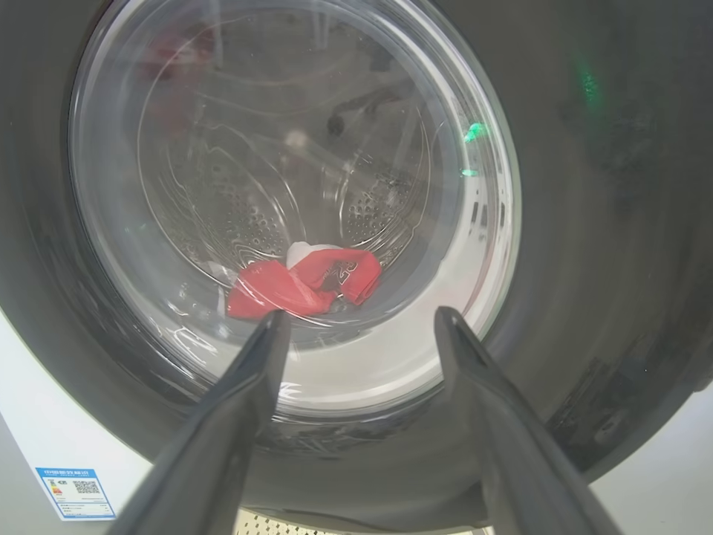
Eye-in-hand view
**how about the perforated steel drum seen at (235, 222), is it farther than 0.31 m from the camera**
Yes

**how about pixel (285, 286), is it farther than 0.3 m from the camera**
Yes

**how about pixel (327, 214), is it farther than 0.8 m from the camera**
No

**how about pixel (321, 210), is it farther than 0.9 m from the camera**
No

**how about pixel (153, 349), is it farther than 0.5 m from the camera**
No

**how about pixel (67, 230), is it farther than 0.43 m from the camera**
No

